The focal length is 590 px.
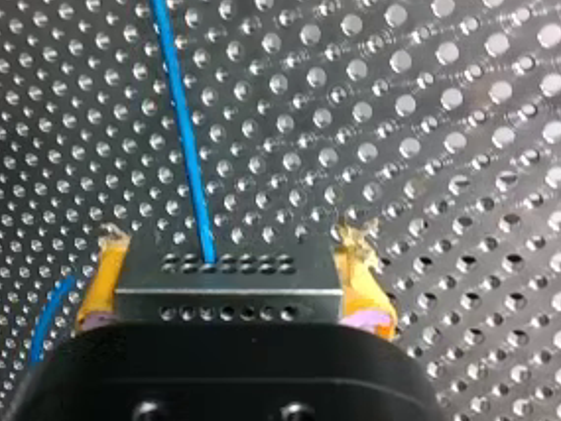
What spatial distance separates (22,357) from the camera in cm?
44.8

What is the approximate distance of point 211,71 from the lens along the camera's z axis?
316mm

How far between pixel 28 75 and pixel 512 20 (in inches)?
10.73

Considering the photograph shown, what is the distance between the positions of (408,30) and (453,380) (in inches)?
7.03

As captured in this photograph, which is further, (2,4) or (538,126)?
(2,4)

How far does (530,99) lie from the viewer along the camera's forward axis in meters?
0.27

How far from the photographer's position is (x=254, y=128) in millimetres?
316

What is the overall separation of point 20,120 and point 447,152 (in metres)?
0.26

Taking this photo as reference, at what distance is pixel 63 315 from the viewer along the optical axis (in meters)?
0.42

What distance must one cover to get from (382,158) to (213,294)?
207 mm

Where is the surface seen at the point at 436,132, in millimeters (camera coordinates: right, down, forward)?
(71, -36, 283)

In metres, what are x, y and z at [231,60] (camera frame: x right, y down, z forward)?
(-0.026, -0.078, 0.310)

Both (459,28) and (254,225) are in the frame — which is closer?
(459,28)

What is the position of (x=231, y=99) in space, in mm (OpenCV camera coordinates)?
(-26, -59, 316)

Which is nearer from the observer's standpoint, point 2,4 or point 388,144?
point 388,144

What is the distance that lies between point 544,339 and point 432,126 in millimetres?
116

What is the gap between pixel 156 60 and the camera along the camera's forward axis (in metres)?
0.33

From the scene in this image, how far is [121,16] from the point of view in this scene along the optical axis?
32.7 centimetres

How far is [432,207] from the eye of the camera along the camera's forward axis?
293 mm

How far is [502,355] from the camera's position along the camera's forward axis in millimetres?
307

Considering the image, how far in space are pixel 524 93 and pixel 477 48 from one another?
2.8cm
